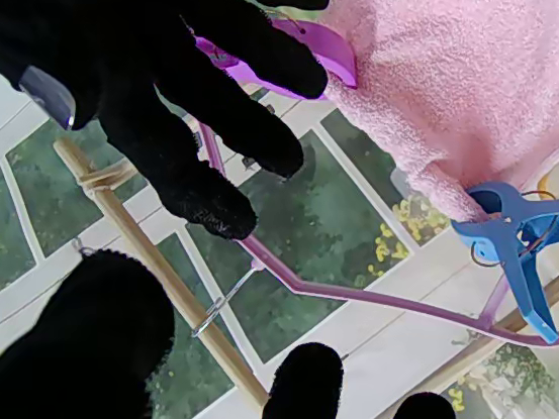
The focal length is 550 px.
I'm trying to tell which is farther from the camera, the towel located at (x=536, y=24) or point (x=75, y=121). Probably the towel located at (x=536, y=24).
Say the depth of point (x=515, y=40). 38 centimeters, roughly.
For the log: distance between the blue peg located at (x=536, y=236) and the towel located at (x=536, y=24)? About 14 centimeters apart.
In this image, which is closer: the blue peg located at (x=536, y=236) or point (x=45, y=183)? Should be the blue peg located at (x=536, y=236).
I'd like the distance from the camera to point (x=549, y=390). Maybe 55 centimeters.
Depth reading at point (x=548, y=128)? Around 39 centimeters.
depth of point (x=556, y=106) 38 centimeters or so.
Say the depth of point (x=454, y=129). About 41 centimeters from the camera.
